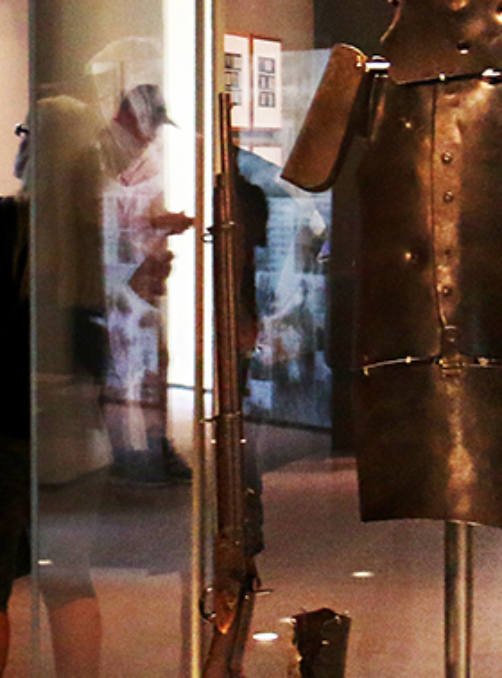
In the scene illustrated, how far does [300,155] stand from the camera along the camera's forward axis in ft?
11.4

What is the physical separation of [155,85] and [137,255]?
11.0 inches

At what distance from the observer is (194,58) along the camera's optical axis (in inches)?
143

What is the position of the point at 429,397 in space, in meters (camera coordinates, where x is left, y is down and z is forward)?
(-0.28, 0.09, 3.43)

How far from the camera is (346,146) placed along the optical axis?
11.4 feet

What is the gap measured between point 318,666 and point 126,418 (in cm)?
50

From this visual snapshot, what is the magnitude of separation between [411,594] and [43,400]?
31.5 inches

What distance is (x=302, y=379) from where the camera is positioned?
3.59 meters

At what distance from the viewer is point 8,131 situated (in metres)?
6.98

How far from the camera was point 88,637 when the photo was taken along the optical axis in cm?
346

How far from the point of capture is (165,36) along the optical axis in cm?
353

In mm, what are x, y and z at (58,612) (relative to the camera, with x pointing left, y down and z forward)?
(293, 416, 3376)

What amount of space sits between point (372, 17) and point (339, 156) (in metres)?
0.25

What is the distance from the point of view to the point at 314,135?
3476 millimetres

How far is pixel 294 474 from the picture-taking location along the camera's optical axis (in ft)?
11.9

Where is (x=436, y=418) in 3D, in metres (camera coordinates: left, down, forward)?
(-0.29, 0.12, 3.42)

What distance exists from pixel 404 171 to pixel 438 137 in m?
0.08

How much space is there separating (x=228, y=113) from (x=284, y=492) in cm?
63
